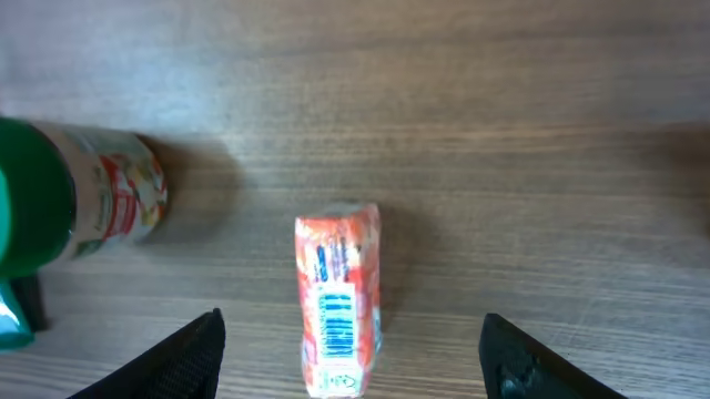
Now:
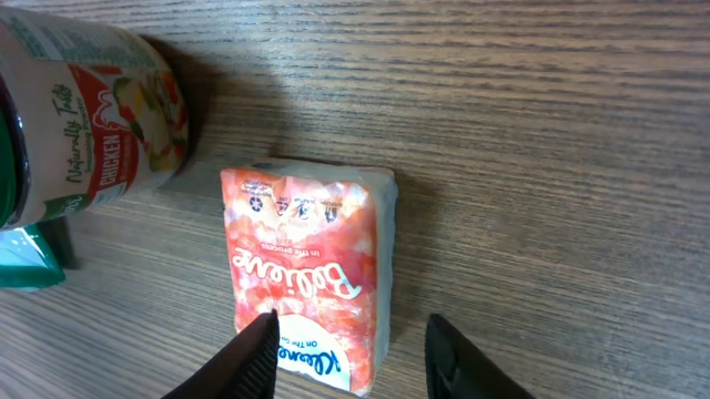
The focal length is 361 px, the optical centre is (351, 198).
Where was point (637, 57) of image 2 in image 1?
[429, 132]
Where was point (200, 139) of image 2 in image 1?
[174, 201]
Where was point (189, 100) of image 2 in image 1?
[166, 174]
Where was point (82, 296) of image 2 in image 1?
[49, 356]
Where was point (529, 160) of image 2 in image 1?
[389, 190]
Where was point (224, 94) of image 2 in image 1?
[193, 168]
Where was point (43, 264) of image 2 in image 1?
[14, 327]
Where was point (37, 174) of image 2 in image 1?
[80, 223]
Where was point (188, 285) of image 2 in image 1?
[161, 320]
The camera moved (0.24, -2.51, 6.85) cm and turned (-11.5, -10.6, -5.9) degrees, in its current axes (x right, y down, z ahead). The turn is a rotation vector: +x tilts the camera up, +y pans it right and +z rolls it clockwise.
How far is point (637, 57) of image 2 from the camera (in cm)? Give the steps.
In image 1: (429, 132)
Lens distortion: small
With the camera's turn undone = (429, 132) rotated by (11.5, 10.6, 5.9) degrees = (521, 59)
Parallax in x = 521 − 637 = -116 px
Pixels from centre = 521 − 351 = 170 px
Depth = (focal length × move right − pixels from centre × move ahead) ÷ parallax = (361 × 0.24 − 170 × 6.85) ÷ (-116) = (86.64 − 1164.5) ÷ (-116) = -1077.86 ÷ (-116) = 9.3 cm
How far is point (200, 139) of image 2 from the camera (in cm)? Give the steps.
In image 1: (174, 201)
Lens distortion: small
With the camera's turn undone = (174, 201) rotated by (11.5, 10.6, 5.9) degrees = (252, 116)
Parallax in x = 252 − 200 = 52 px
Pixels from centre = 252 − 351 = -99 px
Depth = (focal length × move right − pixels from centre × move ahead) ÷ parallax = (361 × 0.24 − (-99) × 6.85) ÷ 52 = (86.64 − (-678.15)) ÷ 52 = 764.79 ÷ 52 = 14.7 cm
